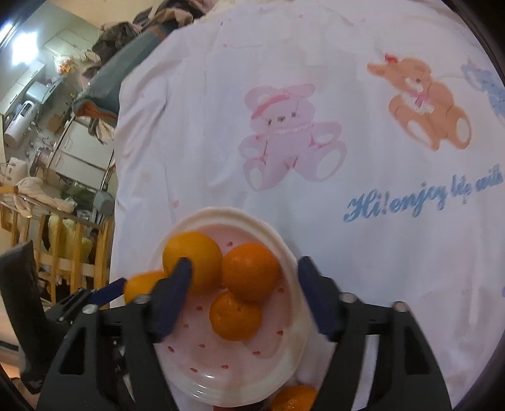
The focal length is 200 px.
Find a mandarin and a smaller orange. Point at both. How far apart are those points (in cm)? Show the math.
Mandarin: pixel (251, 270), depth: about 13.3 cm
Smaller orange: pixel (235, 320), depth: about 13.1 cm
Gap across the image: about 4.3 cm
Depth gap = 13.3 - 13.1 = 0.2 cm
Total distance = sqrt(gap across the image^2 + depth gap^2) = sqrt(4.3^2 + 0.2^2) = 4.3 cm
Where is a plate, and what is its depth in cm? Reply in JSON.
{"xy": [214, 370], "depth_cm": 14.6}
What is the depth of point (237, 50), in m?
0.258
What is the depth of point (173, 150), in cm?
26.8
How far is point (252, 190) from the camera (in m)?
0.186
